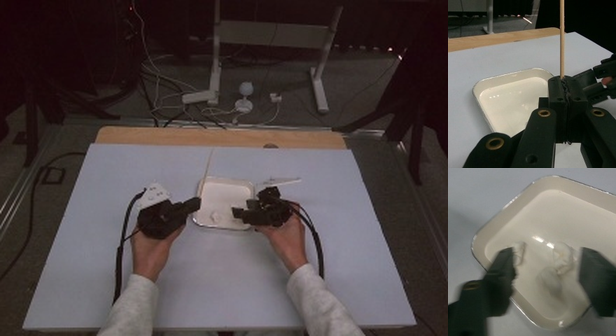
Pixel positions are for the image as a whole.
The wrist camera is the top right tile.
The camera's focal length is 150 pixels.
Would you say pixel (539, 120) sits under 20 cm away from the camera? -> Yep
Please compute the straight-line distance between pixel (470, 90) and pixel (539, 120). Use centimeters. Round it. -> 22 cm
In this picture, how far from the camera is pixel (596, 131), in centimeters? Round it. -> 6 cm
